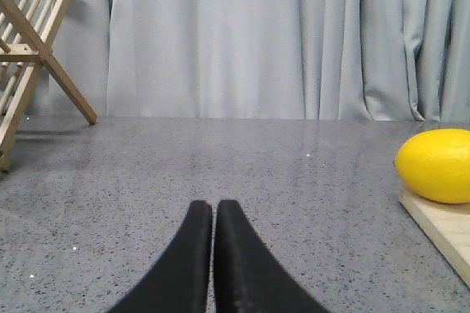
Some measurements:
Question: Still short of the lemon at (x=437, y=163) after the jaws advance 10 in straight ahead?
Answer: no

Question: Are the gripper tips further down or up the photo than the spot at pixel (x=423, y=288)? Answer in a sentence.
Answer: In the photo, the gripper tips appear further up.

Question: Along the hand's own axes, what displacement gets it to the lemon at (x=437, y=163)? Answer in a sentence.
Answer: The hand-frame displacement from the fingertips to the lemon at (x=437, y=163) is 7.5 in to the right, 3.5 in down and 8.3 in forward.

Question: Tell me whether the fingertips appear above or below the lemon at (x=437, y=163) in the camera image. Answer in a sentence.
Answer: The fingertips appear below the lemon at (x=437, y=163) in the camera image.

